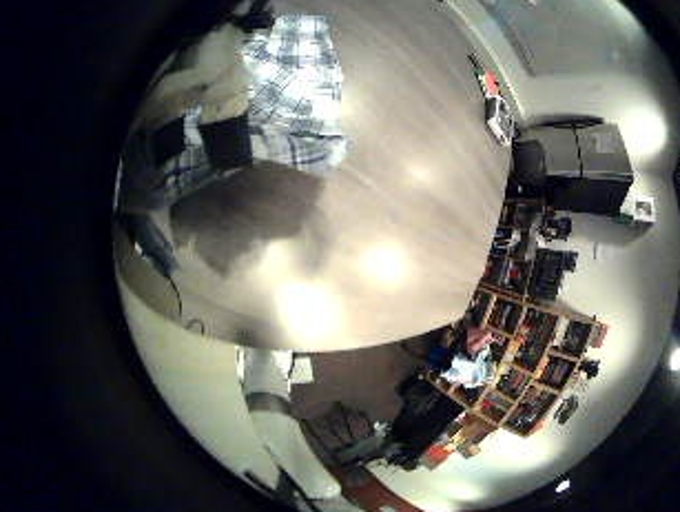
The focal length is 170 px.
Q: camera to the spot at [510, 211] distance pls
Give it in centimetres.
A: approximately 128.3 centimetres
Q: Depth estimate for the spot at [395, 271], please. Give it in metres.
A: approximately 0.315 metres
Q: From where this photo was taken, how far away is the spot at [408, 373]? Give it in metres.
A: approximately 1.709 metres
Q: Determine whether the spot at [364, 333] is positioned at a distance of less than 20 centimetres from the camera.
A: no
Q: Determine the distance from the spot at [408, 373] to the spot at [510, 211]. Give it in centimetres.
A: approximately 246.3 centimetres
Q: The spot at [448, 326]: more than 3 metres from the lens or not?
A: no
